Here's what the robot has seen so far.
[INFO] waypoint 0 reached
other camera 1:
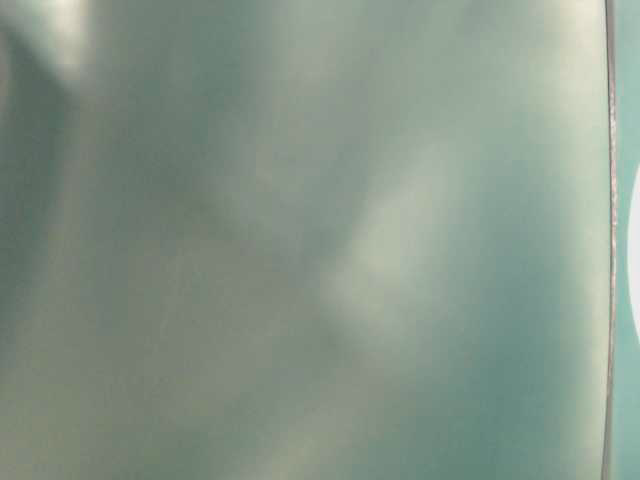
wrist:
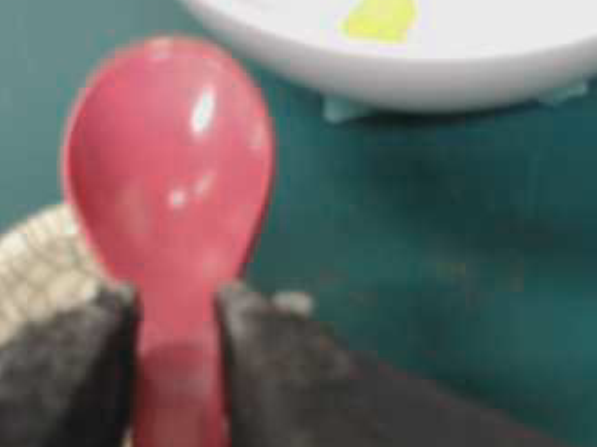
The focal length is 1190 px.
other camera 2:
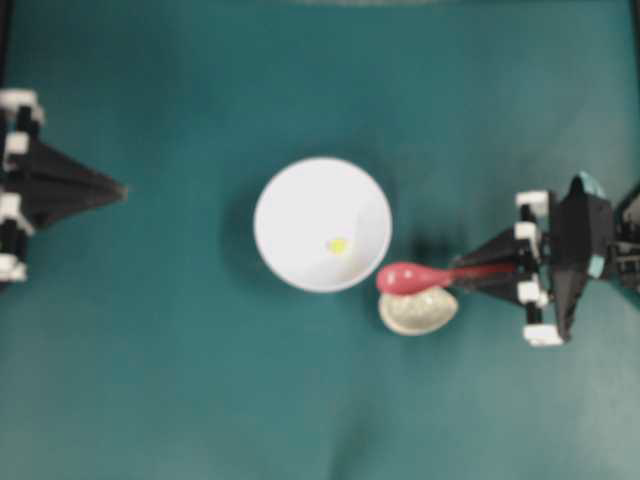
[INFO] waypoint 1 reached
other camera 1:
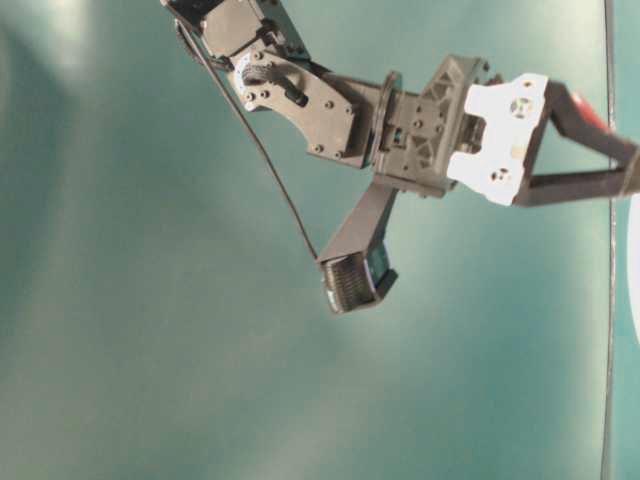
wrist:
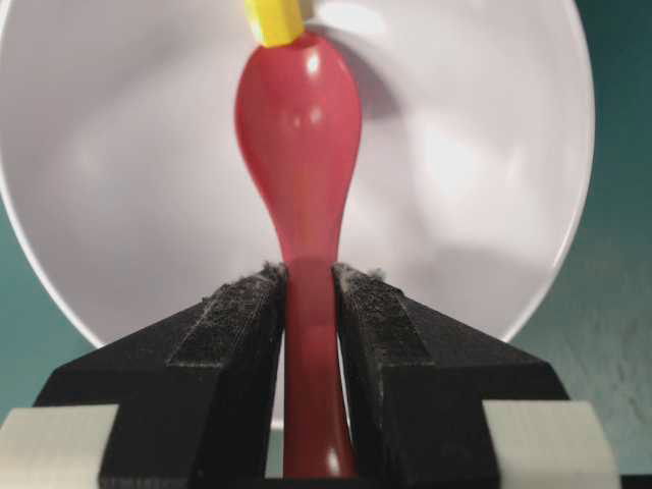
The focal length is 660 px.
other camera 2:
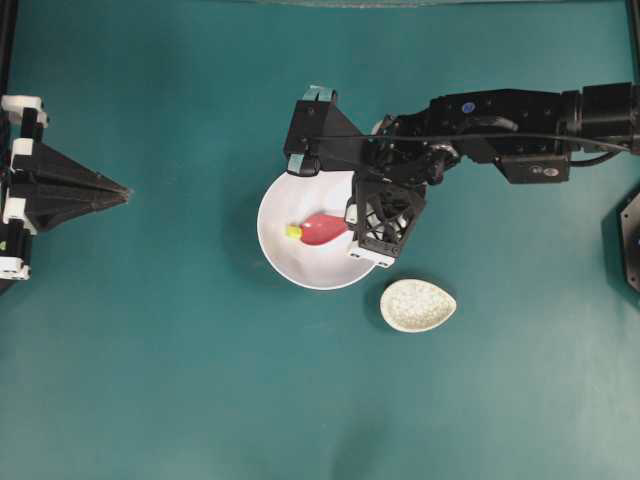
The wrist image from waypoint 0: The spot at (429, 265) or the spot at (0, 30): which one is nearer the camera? the spot at (429, 265)
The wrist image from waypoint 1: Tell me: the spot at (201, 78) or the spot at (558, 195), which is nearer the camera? the spot at (558, 195)
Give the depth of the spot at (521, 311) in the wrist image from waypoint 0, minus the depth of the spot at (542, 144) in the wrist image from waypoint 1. 109 mm
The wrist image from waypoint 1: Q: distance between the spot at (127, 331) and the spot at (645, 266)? 168 mm
